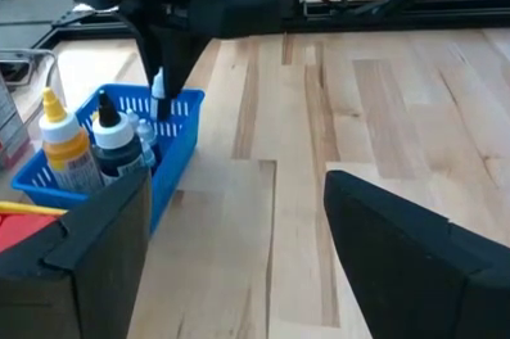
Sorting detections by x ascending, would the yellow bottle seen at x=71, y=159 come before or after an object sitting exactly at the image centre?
Before.
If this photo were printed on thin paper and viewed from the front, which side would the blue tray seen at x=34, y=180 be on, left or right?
Left.
